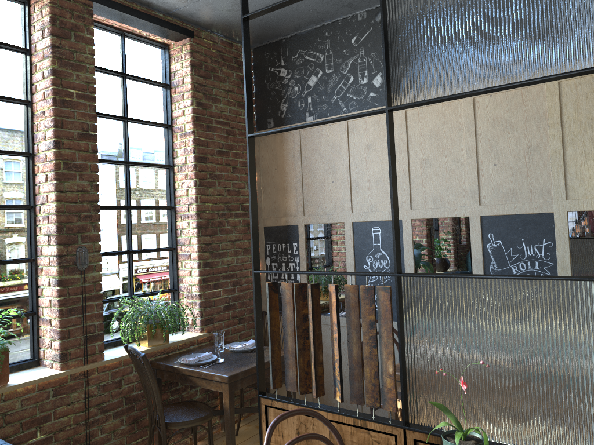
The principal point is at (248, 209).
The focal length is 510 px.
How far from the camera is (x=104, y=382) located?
335 centimetres

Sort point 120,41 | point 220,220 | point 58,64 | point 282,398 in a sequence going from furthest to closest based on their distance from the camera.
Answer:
point 220,220, point 120,41, point 58,64, point 282,398

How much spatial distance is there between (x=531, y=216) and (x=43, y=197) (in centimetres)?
312

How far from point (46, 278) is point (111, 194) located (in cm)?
84

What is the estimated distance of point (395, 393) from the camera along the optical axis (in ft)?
6.69

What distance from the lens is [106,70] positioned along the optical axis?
3.80 metres

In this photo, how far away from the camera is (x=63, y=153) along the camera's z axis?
10.5 feet

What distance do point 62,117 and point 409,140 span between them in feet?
8.01

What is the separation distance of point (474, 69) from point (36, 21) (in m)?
2.72

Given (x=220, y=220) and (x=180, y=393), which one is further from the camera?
(x=220, y=220)

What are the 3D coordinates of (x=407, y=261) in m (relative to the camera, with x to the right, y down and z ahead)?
(1.18, 0.39, 3.80)

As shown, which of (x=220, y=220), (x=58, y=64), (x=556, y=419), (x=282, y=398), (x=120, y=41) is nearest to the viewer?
(x=556, y=419)

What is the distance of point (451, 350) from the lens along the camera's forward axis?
1918 mm

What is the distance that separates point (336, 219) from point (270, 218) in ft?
2.23

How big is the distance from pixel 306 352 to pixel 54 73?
2.27 m

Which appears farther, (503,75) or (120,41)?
(120,41)

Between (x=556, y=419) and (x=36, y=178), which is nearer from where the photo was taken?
(x=556, y=419)

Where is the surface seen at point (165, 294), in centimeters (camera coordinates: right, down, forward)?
(-67, 70, 416)

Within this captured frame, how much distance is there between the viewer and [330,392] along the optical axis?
4.22m

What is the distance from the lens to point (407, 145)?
3.81 m

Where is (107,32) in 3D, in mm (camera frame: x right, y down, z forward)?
(-1072, -1336, 3864)

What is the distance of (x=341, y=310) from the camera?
416 centimetres

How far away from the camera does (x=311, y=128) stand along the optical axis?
4.34 m
